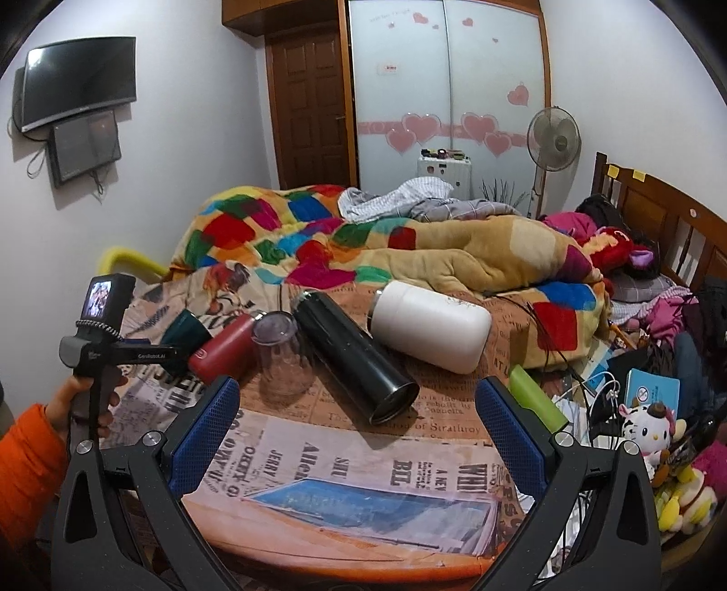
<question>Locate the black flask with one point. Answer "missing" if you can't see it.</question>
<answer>(354, 355)</answer>
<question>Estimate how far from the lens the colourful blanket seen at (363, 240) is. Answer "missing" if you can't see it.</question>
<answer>It's roughly 806 millimeters from the lens.</answer>
